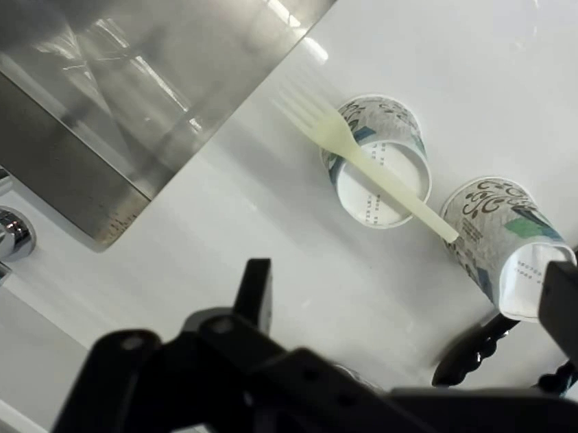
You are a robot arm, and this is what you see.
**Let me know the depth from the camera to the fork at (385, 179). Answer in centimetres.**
31.8

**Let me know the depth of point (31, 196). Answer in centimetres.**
47.0

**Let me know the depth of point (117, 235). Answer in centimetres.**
48.5

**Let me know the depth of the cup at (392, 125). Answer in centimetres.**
34.1

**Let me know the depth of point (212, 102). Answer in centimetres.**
46.8

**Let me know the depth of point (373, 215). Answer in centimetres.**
33.1

